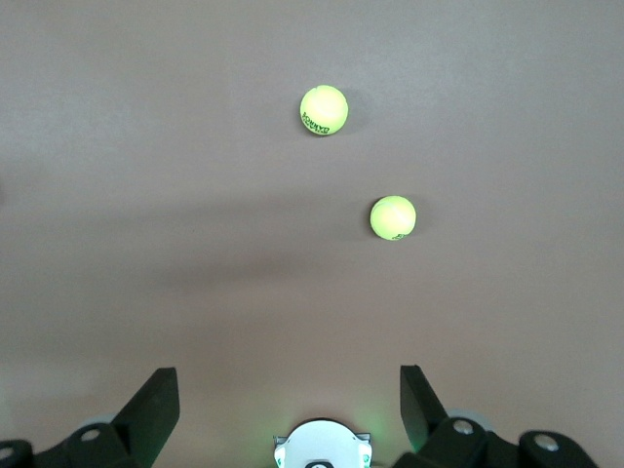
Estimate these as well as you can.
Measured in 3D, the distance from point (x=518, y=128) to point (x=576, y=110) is 8.6cm.
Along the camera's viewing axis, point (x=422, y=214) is 60.6cm out.
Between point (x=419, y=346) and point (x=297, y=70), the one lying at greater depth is point (x=419, y=346).
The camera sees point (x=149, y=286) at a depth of 65.5cm.
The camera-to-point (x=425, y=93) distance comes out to 55.8cm.
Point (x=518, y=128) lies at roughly 56.6cm from the camera.
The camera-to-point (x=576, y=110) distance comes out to 55.6cm.
